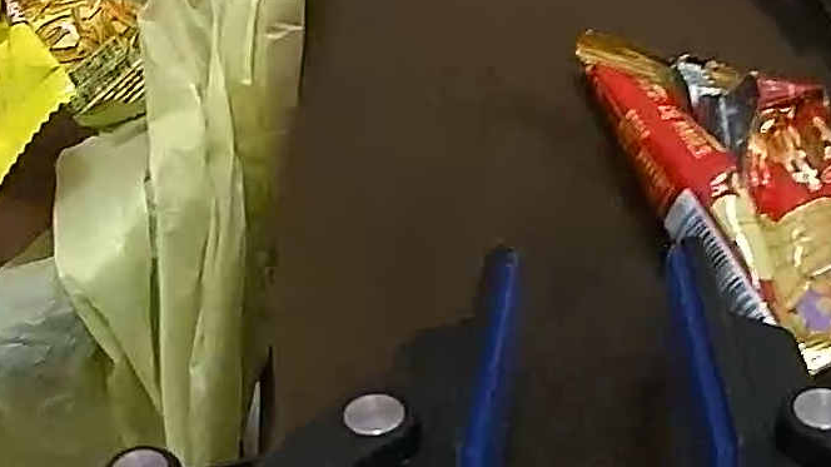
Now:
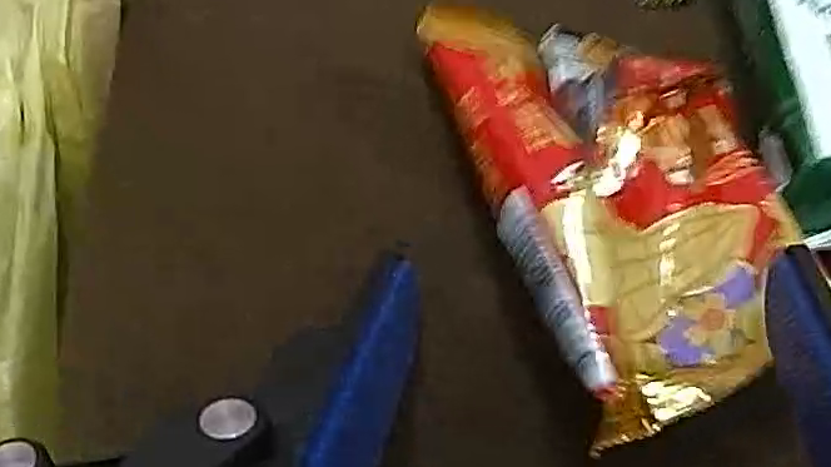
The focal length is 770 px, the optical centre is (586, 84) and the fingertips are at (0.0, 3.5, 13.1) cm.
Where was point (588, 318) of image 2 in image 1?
[757, 291]
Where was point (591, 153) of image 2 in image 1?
[741, 159]
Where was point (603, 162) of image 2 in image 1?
[750, 166]
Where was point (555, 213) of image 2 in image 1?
[719, 208]
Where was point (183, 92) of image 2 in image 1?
[374, 112]
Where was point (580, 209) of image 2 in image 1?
[735, 205]
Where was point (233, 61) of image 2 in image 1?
[415, 84]
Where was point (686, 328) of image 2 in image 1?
[817, 300]
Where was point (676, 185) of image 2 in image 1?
[799, 183]
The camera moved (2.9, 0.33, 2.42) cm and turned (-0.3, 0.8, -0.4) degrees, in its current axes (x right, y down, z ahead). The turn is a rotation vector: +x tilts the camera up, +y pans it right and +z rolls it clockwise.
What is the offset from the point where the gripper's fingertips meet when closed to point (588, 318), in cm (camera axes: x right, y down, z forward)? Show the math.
In image 1: (757, 291)
Lens distortion: small
Corrected for the turn = (757, 291) rotated by (0.3, -0.8, 0.4) degrees = (744, 287)
Shift in x = 744 − 588 = 156 px
Pixels from centre = 744 − 586 = 158 px
Depth = (focal length × move right − pixels from centre × move ahead) / shift = (770 × 2.9 − 158 × 2.42) / 156 = (2233 − 382.36) / 156 = 1850.64 / 156 = 11.9 cm
Right of the camera = (x − centre x) × depth / focal length = (588 − 586) × 11.9 / 770 = 0.0 cm
Down from the camera = (y − centre y) × depth / focal length = (318 − 84) × 11.9 / 770 = 3.6 cm
Offset = (right, down, depth) − fingertips = (0.0, 3.6, 11.9) − (0.0, 3.5, 13.1) = (0.0, 0.1, -1.2) cm
If I closed now, would that point be between the fingertips? yes
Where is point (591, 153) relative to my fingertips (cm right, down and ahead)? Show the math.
In image 1: (741, 159)
Lens distortion: small
Corrected for the turn = (741, 159) rotated by (0.3, -0.8, 0.4) degrees = (729, 156)
Shift in x = 729 − 591 = 138 px
Pixels from centre = 729 − 586 = 143 px
Depth = (focal length × move right − pixels from centre × move ahead) / shift = (770 × 2.9 − 143 × 2.42) / 138 = (2233 − 346.06) / 138 = 1886.94 / 138 = 13.7 cm
Right of the camera = (x − centre x) × depth / focal length = (591 − 586) × 13.7 / 770 = 0.1 cm
Down from the camera = (y − centre y) × depth / focal length = (153 − 84) × 13.7 / 770 = 1.2 cm
Offset = (right, down, depth) − fingertips = (0.1, 1.2, 13.7) − (0.0, 3.5, 13.1) = (0.1, -2.3, 0.6) cm
If I closed now, would that point be between the fingertips? no
